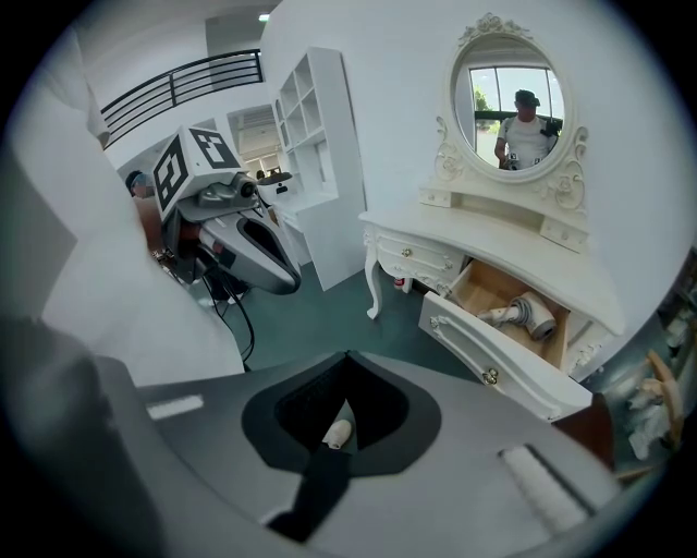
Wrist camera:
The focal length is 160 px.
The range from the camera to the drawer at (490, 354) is 23.1 cm.
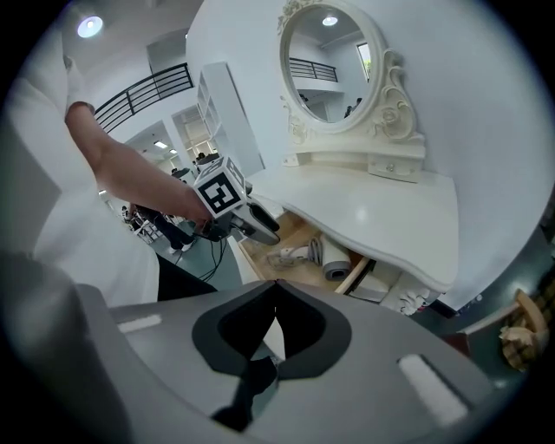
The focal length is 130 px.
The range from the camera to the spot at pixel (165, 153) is 289.8 cm.
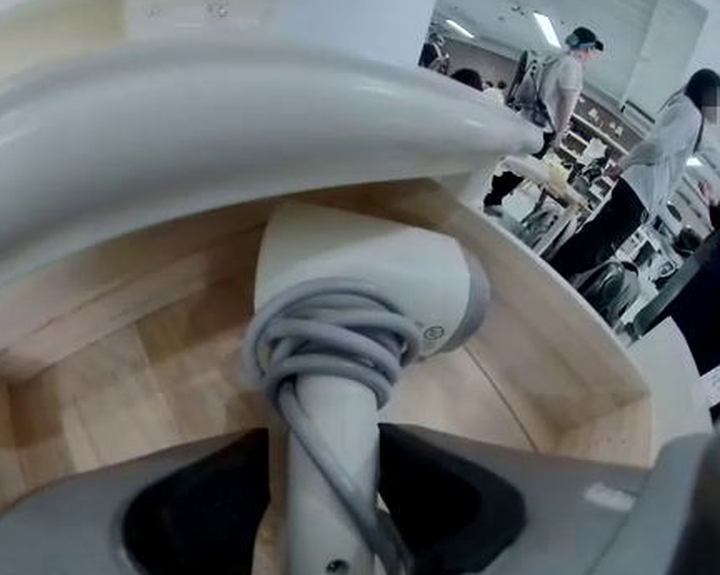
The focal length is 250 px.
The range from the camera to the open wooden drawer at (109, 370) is 9.8 cm.
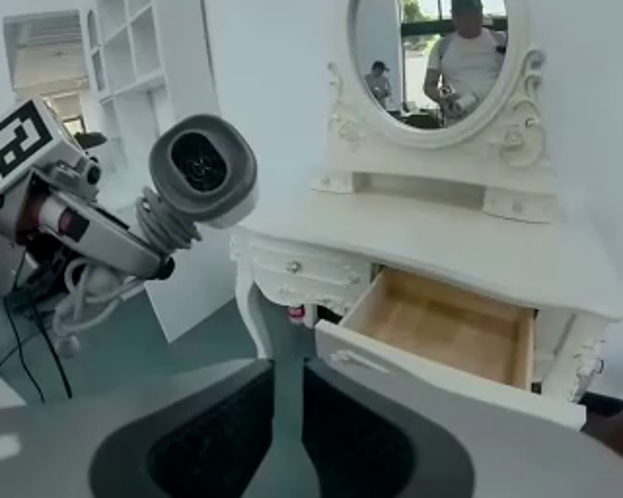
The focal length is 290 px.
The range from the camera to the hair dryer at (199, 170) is 17.2 cm.
